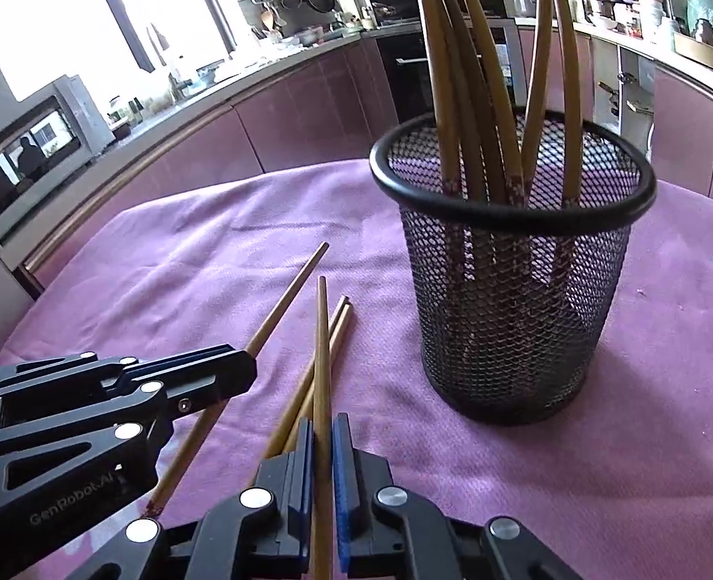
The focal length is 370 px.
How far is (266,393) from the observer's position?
6.67 inches

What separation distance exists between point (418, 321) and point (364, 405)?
5.3 cm

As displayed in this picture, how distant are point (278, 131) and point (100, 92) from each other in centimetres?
82.7

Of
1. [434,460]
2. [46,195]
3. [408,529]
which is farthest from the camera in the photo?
[46,195]

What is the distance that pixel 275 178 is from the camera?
0.325m

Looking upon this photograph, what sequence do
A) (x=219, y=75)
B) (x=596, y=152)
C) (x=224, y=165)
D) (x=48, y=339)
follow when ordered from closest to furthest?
1. (x=596, y=152)
2. (x=48, y=339)
3. (x=224, y=165)
4. (x=219, y=75)

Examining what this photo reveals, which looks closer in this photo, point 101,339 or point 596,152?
point 596,152

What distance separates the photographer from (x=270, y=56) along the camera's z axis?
58.02 inches

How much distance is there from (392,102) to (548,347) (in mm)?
2339

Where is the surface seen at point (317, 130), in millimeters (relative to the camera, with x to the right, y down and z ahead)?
(-145, -670, 1412)

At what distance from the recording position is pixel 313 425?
0.383 feet

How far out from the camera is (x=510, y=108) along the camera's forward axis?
0.115 metres

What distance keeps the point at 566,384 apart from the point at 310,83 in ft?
5.039

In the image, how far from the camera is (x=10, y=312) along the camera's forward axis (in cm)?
34.2

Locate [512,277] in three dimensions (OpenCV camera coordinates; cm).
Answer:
(4.0, -0.4, 8.7)

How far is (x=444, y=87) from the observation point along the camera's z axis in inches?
4.70

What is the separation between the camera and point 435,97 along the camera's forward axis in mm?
122

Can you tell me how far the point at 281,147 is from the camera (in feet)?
3.785

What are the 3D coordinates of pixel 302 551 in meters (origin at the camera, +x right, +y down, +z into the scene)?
(-0.010, 0.053, 0.060)

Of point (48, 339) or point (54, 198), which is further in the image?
point (54, 198)

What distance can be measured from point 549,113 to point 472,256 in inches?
3.13

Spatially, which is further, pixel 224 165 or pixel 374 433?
pixel 224 165

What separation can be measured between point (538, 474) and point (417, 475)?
0.048 m
